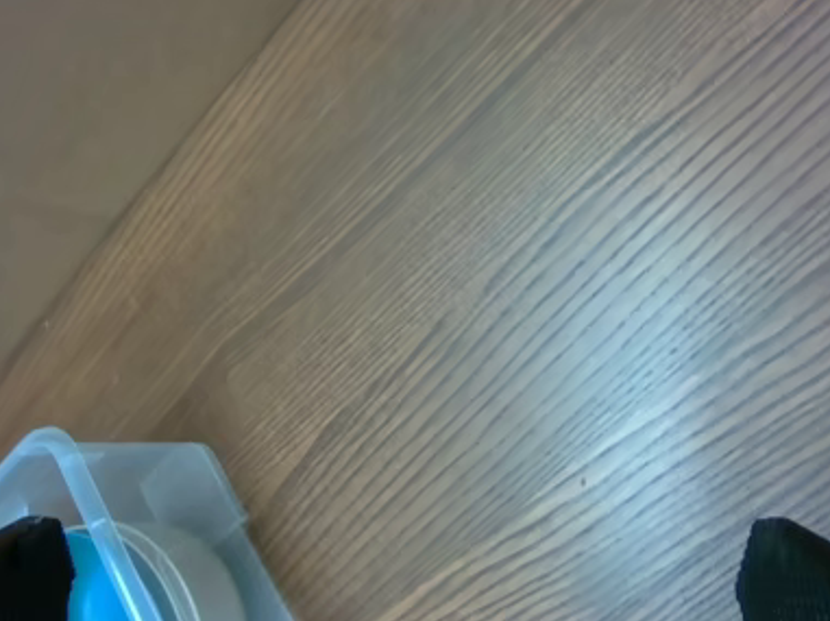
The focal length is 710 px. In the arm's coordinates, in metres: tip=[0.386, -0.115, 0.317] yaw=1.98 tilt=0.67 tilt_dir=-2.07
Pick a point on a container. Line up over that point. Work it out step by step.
Container: pixel (147, 495)
Where the gripper would land: (656, 407)
Offset right in the picture ≈ -0.324 m
Offset up in the picture ≈ -0.069 m
Picture right, in the arm's axes = (cos(yaw), sin(yaw)) = (cos(1.98), sin(1.98)) = (-0.398, 0.917)
Picture up, in the arm's axes = (-sin(yaw), cos(yaw)) = (-0.917, -0.398)
Move = offset right × picture right + offset up × picture up = -0.324 × (-0.398, 0.917) + (-0.069) × (-0.917, -0.398) = (0.192, -0.270) m
Target = tip + move = (0.386, -0.115) + (0.192, -0.270) = (0.578, -0.385) m
Distance to move = √(0.192² + (-0.270)²) = 0.331 m
Lined up before moving (within 0.02 m)? 0.331 ≥ 0.02, so no
